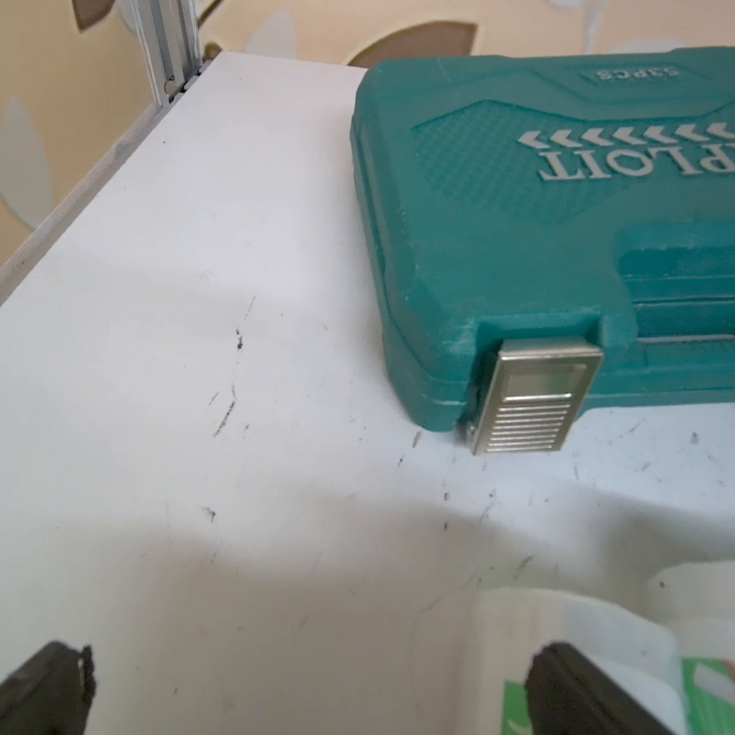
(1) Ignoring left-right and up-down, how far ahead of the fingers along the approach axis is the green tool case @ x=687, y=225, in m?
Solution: Something like 0.111 m.
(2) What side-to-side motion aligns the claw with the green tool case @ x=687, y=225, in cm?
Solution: Around 13.3 cm to the right.
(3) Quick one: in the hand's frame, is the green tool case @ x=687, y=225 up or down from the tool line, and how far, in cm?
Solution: Shift 6.5 cm up.
